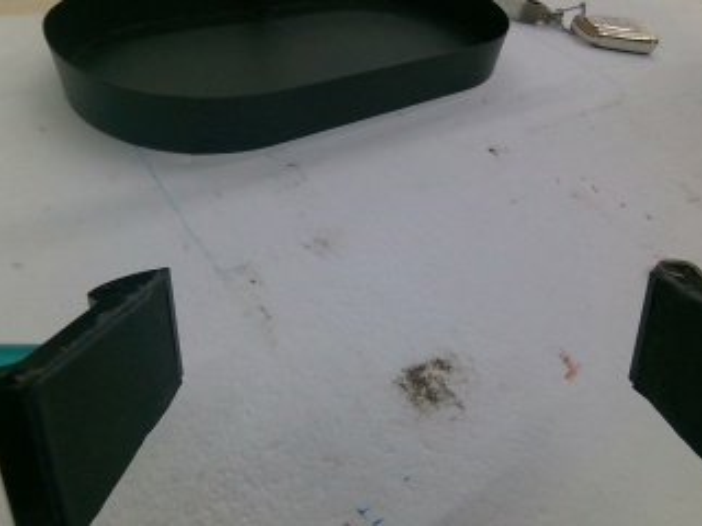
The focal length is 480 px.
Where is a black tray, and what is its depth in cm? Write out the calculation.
Pixel: (211, 75)
Edge pixels: (60, 76), (488, 76)
Size in pixels = 488 − 60 = 428 px
Physical size ≈ 25.2 cm
Depth = focal length × physical size ÷ size in pixels = 480 × 25.2 ÷ 428 = 28.3 cm
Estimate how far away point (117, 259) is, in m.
0.18
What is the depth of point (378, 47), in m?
0.34
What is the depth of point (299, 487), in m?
0.14
